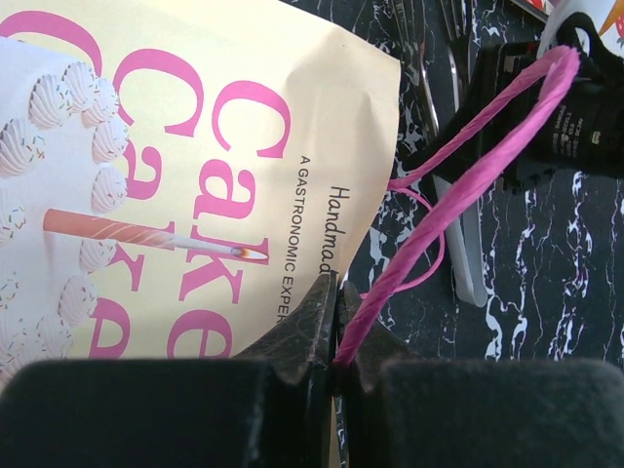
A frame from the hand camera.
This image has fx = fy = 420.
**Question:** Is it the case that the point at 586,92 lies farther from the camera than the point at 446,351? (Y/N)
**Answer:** N.

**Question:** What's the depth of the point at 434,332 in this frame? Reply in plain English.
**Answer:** Approximately 15.1 inches.

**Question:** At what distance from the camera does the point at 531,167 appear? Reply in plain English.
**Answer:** The camera is 11.1 inches from the point at 531,167.

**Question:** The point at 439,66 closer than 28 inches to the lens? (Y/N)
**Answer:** Y.

